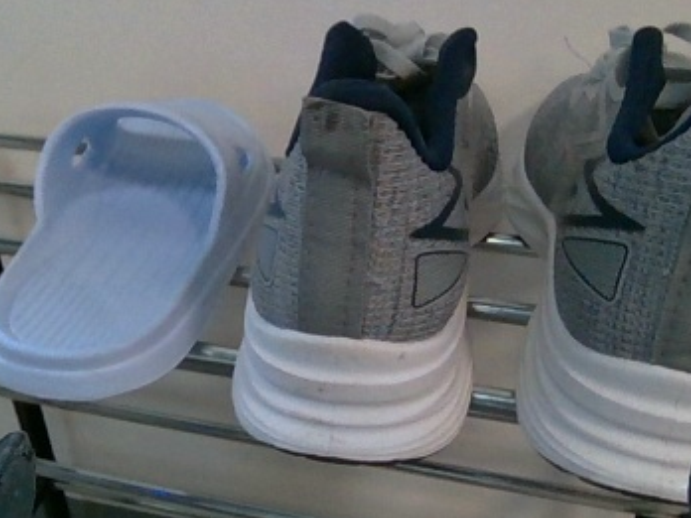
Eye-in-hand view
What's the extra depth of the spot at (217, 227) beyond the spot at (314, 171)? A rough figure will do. 10 cm
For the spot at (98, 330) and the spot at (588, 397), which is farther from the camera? the spot at (98, 330)
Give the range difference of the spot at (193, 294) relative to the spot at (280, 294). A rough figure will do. 7 cm
